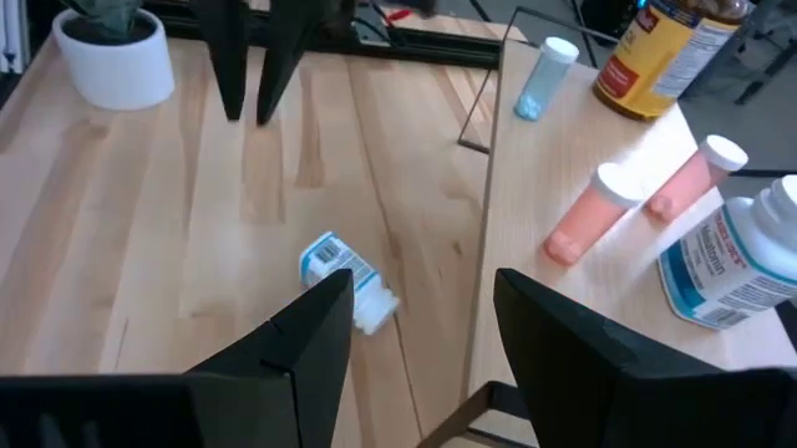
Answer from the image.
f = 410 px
Which direction, right or left as seen by the camera, moves the bigger white bottle @ column 729, row 265 horizontally farther from the small white-capped bottle @ column 557, row 50? right
Moving rightward in the image from the small white-capped bottle @ column 557, row 50, is the gripper heading away from or toward the white cap @ column 726, row 156? toward
